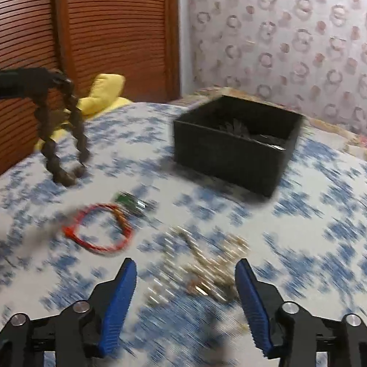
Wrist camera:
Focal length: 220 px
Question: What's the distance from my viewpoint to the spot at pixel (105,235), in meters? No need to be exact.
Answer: About 0.19 m.

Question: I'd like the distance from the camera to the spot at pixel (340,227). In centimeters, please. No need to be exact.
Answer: About 18 cm from the camera.

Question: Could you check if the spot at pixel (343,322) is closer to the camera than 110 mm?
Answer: Yes

